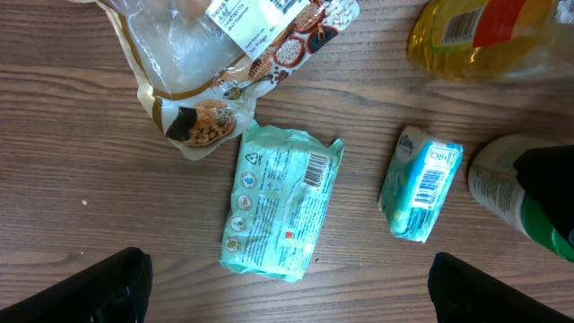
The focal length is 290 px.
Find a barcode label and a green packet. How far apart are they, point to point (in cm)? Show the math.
Barcode label: at (317, 165), depth ≈ 21.8 cm
Green packet: at (288, 166), depth ≈ 21.7 cm
Gap across the image ≈ 2.2 cm
Depth gap = 21.8 - 21.7 = 0.1 cm
Straight-line distance = sqrt(gap across the image^2 + depth gap^2) = sqrt(2.2^2 + 0.1^2) = 2.2 cm
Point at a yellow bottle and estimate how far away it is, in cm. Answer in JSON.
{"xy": [495, 40], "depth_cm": 12.9}
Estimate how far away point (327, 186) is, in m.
0.222
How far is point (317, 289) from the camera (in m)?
0.281
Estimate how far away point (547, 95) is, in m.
0.227
